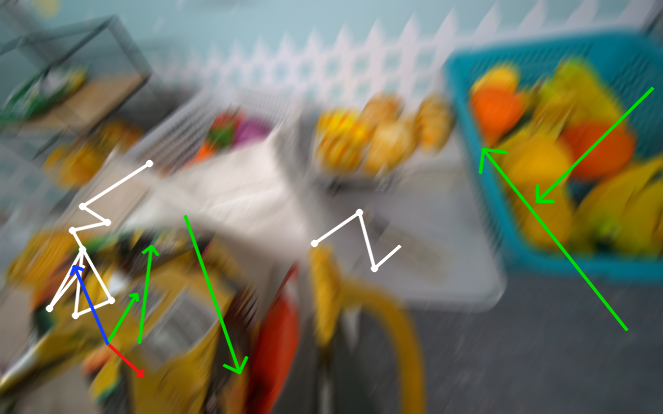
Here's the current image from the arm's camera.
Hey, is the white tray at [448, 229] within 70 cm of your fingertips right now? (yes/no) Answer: Yes
